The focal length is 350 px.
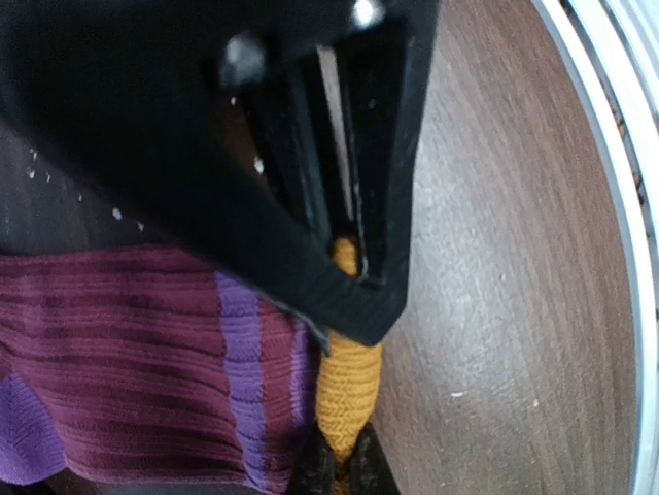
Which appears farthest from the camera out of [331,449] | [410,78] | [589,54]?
[589,54]

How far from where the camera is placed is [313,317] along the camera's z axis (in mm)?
65

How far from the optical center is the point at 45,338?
0.092 meters

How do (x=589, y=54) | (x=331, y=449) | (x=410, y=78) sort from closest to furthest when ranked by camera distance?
(x=410, y=78) < (x=331, y=449) < (x=589, y=54)

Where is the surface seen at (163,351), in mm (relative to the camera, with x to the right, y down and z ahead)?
(-54, 29, 96)

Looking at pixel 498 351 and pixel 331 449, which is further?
pixel 498 351

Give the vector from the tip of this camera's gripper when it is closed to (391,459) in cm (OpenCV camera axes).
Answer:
(1.7, 1.4, 0.9)

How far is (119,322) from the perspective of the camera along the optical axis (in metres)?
0.095

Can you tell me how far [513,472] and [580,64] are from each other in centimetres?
16.1

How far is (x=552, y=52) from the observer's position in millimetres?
98

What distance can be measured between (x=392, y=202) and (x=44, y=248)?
0.383 ft

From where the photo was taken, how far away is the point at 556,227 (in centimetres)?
10.1

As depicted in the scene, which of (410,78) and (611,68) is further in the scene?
(611,68)

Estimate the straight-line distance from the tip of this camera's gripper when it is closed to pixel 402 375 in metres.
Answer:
0.026

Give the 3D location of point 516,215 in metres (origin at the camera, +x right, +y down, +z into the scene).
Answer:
(0.056, -0.013, 0.100)

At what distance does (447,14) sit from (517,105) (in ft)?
0.130

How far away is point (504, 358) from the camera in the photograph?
10.2 centimetres

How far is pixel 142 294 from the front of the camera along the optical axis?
0.095 metres

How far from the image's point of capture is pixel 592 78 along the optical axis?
9.9cm

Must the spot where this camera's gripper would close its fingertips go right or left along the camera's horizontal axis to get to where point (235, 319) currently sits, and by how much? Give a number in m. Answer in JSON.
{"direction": "left", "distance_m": 0.030}

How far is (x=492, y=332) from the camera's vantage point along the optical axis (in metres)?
0.101

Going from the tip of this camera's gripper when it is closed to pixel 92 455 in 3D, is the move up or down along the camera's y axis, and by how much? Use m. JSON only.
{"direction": "down", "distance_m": 0.021}

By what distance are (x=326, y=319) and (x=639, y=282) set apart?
5.12 inches

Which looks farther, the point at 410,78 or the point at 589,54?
the point at 589,54

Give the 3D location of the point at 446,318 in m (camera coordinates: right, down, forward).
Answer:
(0.032, 0.018, 0.100)

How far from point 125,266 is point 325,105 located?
0.076m

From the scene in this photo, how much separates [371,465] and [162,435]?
7.3 centimetres
